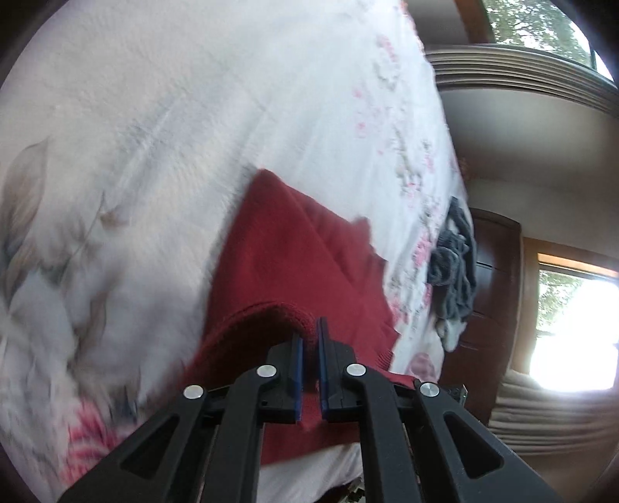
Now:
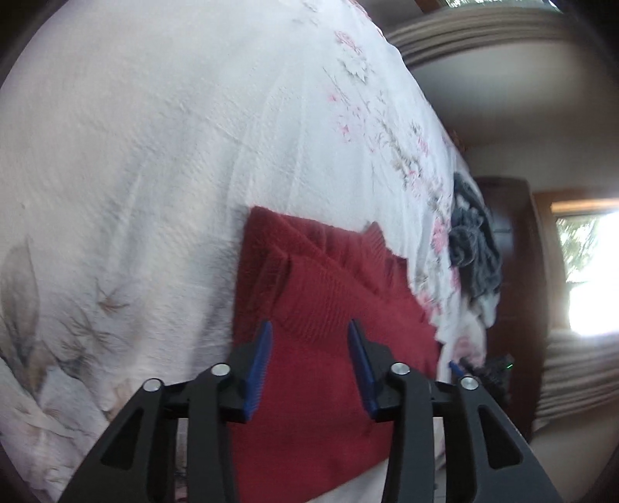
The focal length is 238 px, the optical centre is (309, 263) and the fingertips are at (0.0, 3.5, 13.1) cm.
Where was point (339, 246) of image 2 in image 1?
[328, 228]
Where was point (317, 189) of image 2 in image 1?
[321, 171]
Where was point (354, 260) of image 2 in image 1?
[338, 245]
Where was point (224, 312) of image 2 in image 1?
[211, 257]
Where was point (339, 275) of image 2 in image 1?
[322, 254]
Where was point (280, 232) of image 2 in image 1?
[281, 198]
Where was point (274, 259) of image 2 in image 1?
[269, 220]
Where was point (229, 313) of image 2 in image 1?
[215, 260]
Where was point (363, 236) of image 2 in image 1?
[351, 226]
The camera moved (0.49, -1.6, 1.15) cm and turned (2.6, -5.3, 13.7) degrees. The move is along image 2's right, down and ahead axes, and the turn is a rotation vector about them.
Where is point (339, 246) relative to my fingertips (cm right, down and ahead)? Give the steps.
In image 1: (328, 228)
Lens distortion: too large to triangulate
Depth by eye ≈ 25.1 cm
Right of the camera = (x - centre x) × depth / focal length = (339 - 309) × 25.1 / 238 = 3.2 cm
Down from the camera = (y - centre y) × depth / focal length = (246 - 263) × 25.1 / 238 = -1.8 cm
Offset = (right, down, depth) - fingertips = (3.2, -1.8, 25.1) - (0.0, 3.5, 13.1) = (3.2, -5.3, 12.0) cm
Between the fingers? no
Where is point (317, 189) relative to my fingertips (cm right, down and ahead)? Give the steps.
In image 1: (321, 171)
Lens distortion: small
Without the rotation = (321, 171) rotated by (-2.6, 5.3, -13.7) degrees = (322, 180)
Parallax in y = 180 - 189 = -9 px, too small to triangulate
Depth by eye ≈ 25.9 cm
Right of the camera ≈ 0.9 cm
Down from the camera ≈ -8.3 cm
Offset = (right, down, depth) - fingertips = (0.9, -8.3, 25.9) - (0.0, 3.5, 13.1) = (0.9, -11.8, 12.8) cm
Between the fingers? no
